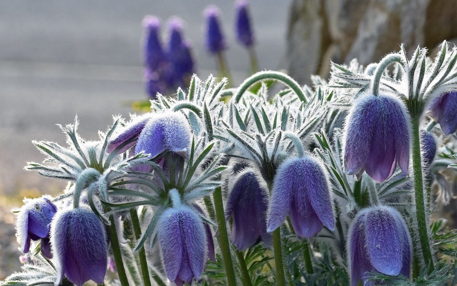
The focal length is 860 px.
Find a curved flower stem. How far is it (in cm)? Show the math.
Location: (420, 197)
Edge pixels: (413, 117), (428, 272)
Apparent size = √((428 − 413)² + (272 − 117)²) = 156 px
Actual size ≈ 6.6 cm
Depth = focal length × actual size / apparent size = 860 × 6.6 / 156 = 36.4 cm
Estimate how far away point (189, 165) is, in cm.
34.8
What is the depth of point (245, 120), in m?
0.385
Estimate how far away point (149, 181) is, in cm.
34.7
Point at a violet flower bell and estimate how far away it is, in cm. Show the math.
Location: (376, 137)
Edge pixels: (373, 179), (381, 94)
Apparent size = √((381 − 373)² + (179 − 94)²) = 85 px
Actual size ≈ 3.4 cm
Depth = focal length × actual size / apparent size = 860 × 3.4 / 85 = 34.4 cm
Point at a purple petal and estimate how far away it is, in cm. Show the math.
Location: (360, 133)
Edge pixels: (350, 174), (368, 94)
Apparent size = √((368 − 350)² + (174 − 94)²) = 82 px
Actual size ≈ 3.3 cm
Depth = focal length × actual size / apparent size = 860 × 3.3 / 82 = 34.6 cm
